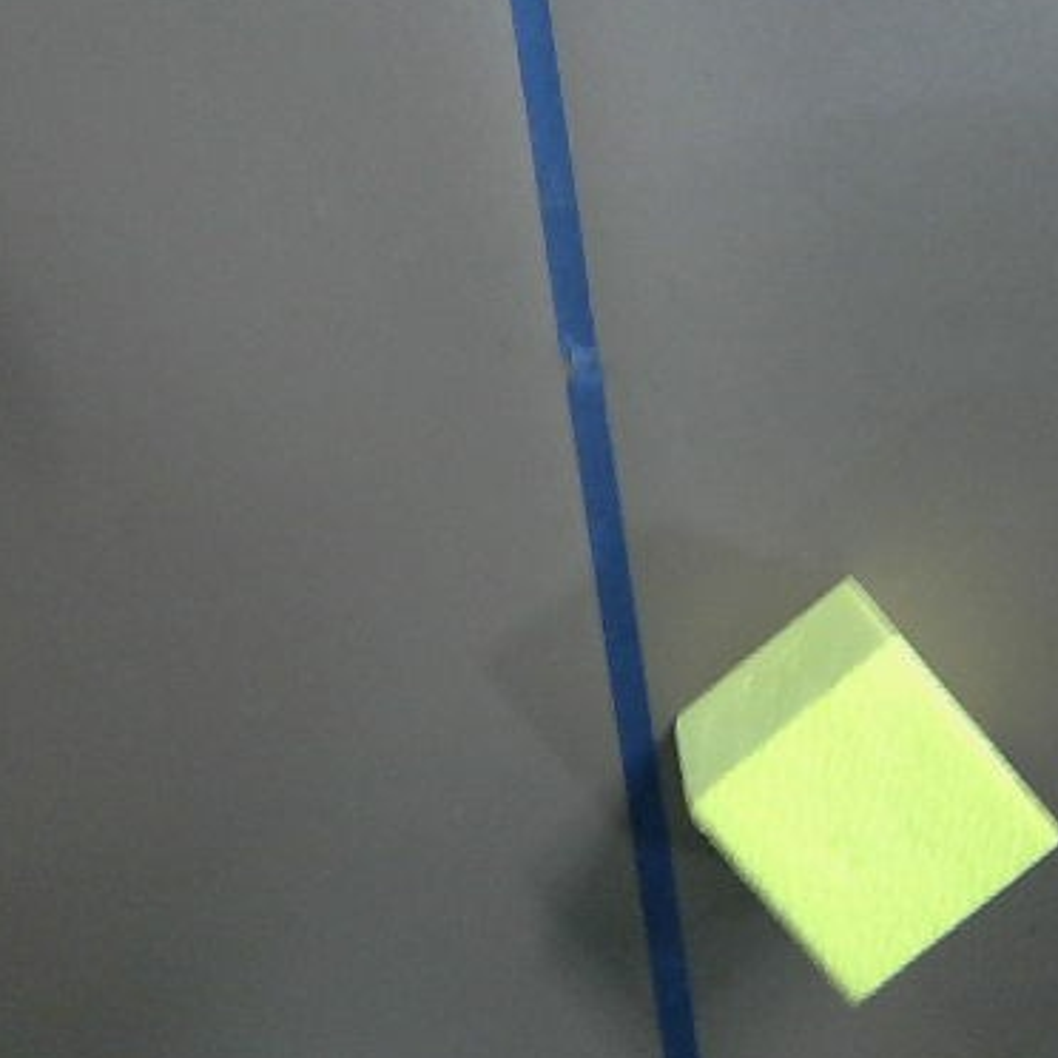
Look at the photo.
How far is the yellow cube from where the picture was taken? Around 29.2 cm.
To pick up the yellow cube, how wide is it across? Around 8.2 cm.
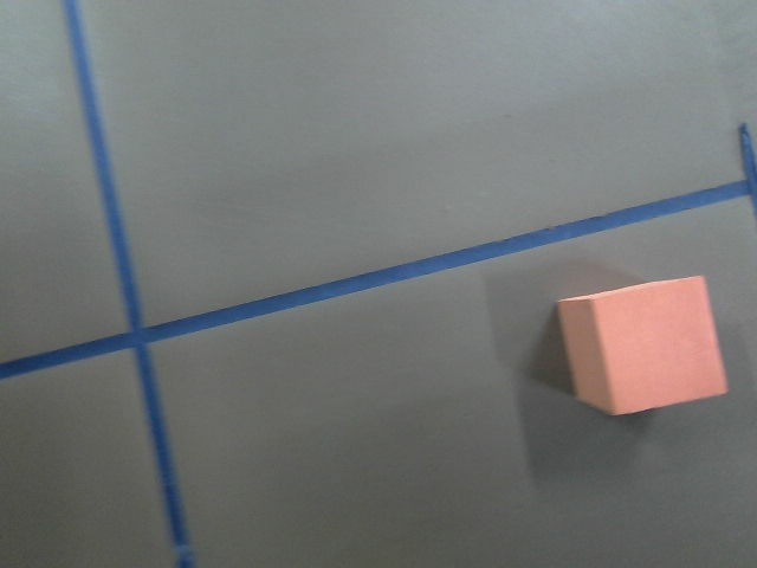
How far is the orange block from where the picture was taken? Around 28.6 cm.
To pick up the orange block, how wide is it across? Around 8.0 cm.
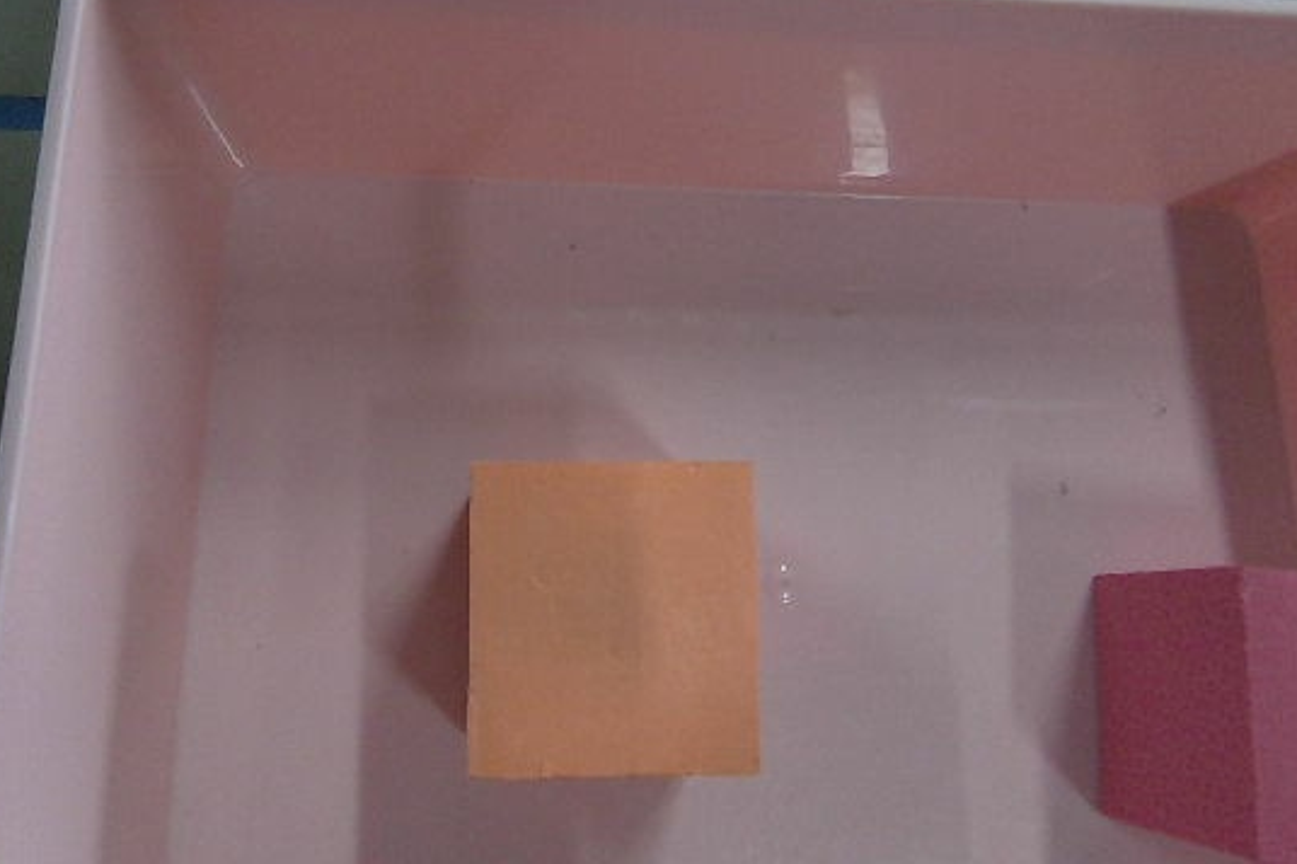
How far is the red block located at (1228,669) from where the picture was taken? Around 25.5 cm.
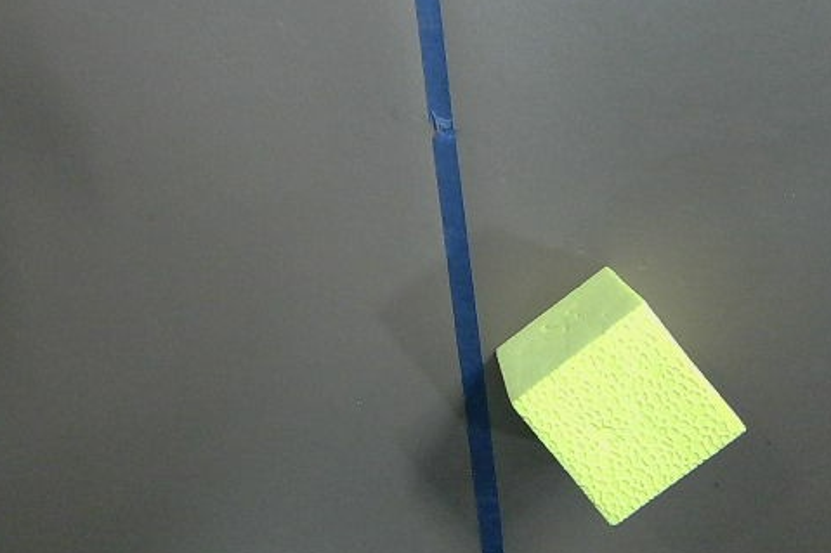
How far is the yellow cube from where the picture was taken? Around 28.2 cm.
